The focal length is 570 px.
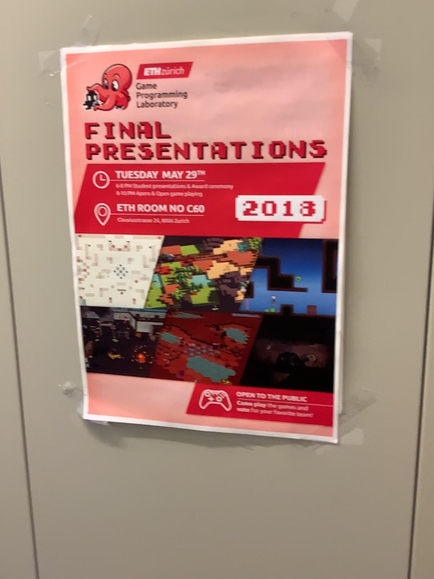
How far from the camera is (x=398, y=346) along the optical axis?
0.59 m

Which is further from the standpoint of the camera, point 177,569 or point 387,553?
point 177,569

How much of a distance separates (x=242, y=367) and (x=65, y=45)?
39 cm

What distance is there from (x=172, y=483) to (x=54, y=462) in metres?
0.16

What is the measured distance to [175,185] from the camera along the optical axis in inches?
23.5

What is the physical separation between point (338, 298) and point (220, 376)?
0.52 feet

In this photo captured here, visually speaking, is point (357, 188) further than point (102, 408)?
No

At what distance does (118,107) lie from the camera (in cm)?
59

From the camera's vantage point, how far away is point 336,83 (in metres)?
0.54

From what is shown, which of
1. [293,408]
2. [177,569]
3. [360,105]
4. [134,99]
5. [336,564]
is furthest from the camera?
[177,569]

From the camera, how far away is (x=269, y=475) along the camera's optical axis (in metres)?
0.67

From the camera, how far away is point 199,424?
0.66 meters

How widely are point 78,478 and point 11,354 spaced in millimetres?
177

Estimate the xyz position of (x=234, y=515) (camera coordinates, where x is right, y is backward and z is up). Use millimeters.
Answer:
(20, -690, -268)

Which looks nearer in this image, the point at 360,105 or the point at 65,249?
the point at 360,105

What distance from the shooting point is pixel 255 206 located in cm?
58

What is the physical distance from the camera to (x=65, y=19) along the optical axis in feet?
1.92

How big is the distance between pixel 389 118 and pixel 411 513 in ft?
1.38

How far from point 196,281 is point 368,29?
30 cm

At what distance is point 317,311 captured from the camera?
599 mm

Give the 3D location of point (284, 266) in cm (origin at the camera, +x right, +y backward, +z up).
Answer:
(7, -59, 2)

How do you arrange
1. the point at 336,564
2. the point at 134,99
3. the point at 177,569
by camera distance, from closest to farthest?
the point at 134,99 < the point at 336,564 < the point at 177,569

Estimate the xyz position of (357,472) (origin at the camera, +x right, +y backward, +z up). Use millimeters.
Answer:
(156, -641, -202)
